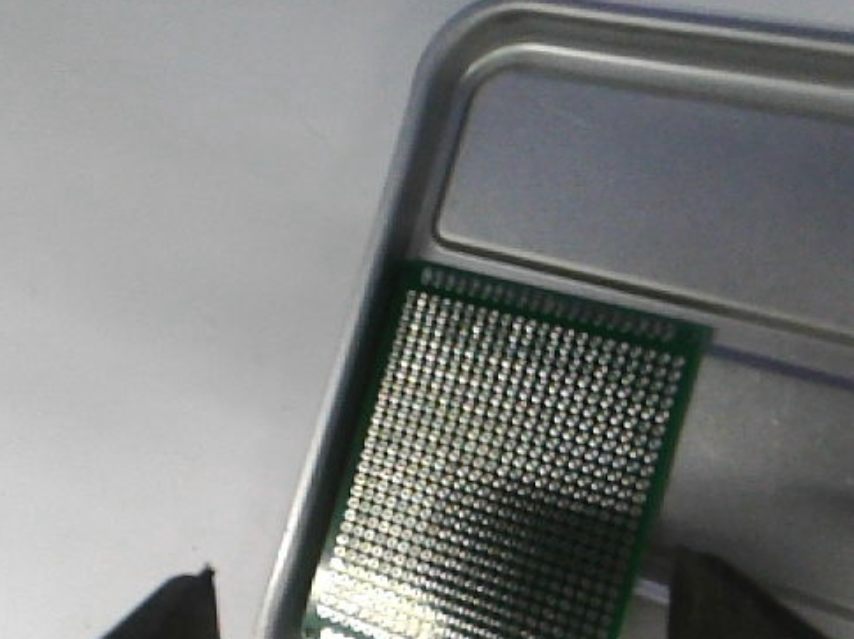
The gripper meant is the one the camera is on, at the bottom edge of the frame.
The gap from the gripper tips to the silver-grey metal tray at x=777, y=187 is around 3.9 inches.
